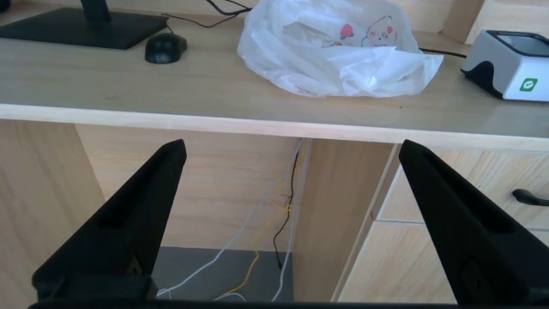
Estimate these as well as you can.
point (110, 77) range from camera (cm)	34.3
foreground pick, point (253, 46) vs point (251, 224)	point (253, 46)
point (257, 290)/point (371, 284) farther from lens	point (257, 290)
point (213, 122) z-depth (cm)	28.6
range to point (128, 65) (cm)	37.5
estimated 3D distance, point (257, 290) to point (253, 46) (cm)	89.8
